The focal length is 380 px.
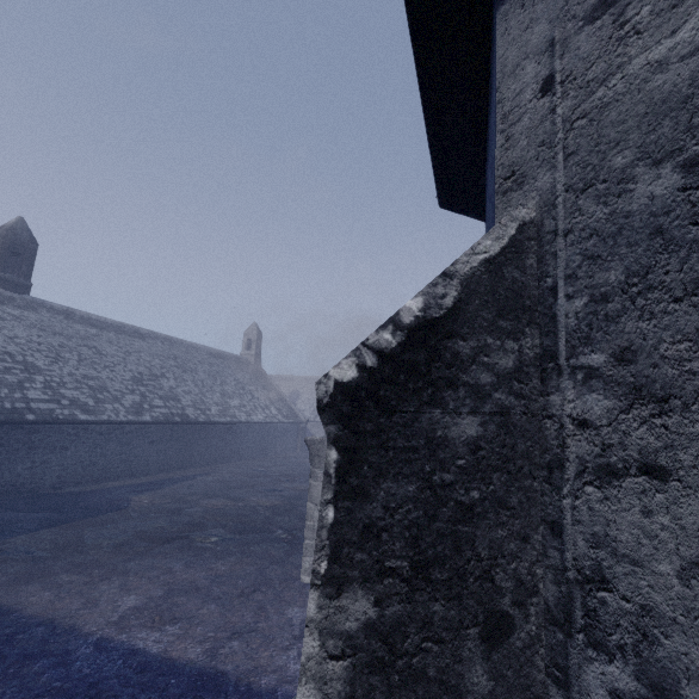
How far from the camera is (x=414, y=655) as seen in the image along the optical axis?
170 centimetres

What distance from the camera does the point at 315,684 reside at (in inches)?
66.7

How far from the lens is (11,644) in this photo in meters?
6.12

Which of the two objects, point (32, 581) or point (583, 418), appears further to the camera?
point (32, 581)

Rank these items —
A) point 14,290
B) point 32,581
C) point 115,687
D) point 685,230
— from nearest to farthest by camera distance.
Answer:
point 685,230 < point 115,687 < point 32,581 < point 14,290

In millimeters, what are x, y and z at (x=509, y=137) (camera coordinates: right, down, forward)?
(973, -1283, 2298)

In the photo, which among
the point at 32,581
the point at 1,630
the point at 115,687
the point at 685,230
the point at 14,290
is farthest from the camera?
the point at 14,290

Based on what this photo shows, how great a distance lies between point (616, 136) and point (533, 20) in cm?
111

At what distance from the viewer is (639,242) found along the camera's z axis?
1612mm

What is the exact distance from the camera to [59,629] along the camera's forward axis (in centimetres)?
660

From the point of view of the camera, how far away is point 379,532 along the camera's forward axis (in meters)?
1.78

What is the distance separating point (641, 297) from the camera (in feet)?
5.18

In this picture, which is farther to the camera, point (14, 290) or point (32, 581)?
point (14, 290)

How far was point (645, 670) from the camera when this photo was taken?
140cm

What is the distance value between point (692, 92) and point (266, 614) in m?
9.10

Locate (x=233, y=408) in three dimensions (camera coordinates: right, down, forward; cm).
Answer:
(-881, 449, 2907)

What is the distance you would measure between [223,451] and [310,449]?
19498mm

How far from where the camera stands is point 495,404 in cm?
188

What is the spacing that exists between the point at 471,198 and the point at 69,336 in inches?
913

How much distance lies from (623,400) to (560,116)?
1527 mm

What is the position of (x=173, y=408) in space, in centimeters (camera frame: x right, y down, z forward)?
(-1054, 355, 2300)

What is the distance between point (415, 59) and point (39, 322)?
23.8 m

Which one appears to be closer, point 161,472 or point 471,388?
point 471,388
